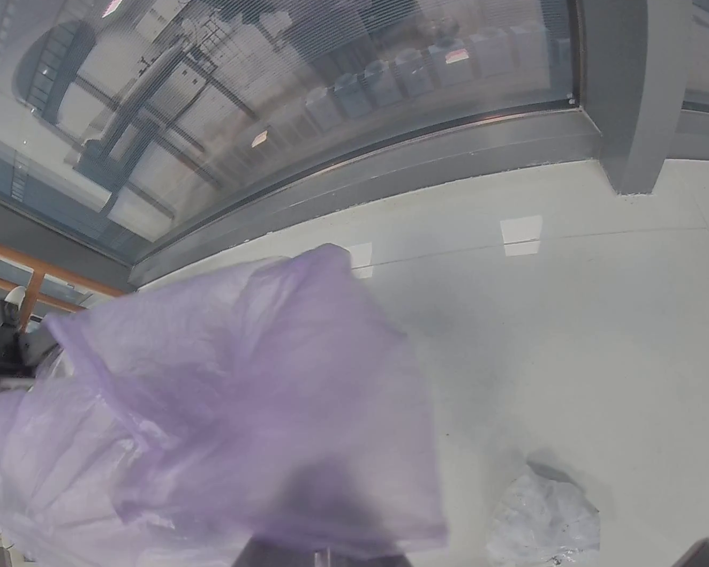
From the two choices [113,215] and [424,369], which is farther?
[113,215]

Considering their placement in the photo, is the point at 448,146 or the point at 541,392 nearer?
the point at 541,392

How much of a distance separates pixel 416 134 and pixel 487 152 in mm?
119

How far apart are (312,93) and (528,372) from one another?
0.536 m

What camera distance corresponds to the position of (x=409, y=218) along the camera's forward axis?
1.482ft

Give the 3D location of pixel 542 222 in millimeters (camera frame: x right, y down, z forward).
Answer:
(266, -92, 358)

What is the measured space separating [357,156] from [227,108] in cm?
26.3

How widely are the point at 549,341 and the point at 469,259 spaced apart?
0.497 ft

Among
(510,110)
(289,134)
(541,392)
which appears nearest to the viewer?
(541,392)

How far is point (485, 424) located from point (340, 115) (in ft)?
1.792

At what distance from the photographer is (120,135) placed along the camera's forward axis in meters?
0.458

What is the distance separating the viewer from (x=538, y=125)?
366 millimetres

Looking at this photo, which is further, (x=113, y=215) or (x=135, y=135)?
(x=113, y=215)

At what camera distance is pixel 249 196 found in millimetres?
620

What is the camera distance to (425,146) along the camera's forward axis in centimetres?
44.6

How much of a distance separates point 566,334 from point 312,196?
49.0cm

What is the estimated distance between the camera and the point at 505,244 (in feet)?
1.213

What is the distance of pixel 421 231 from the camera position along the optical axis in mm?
433

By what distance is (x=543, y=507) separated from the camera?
189 millimetres

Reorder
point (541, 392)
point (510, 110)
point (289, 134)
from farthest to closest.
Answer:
point (289, 134)
point (510, 110)
point (541, 392)

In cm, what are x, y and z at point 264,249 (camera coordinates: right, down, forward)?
(-19.7, -7.7, 59.4)

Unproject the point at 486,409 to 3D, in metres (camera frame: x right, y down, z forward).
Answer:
(0.162, 0.145, 0.296)

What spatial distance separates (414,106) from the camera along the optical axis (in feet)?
1.500
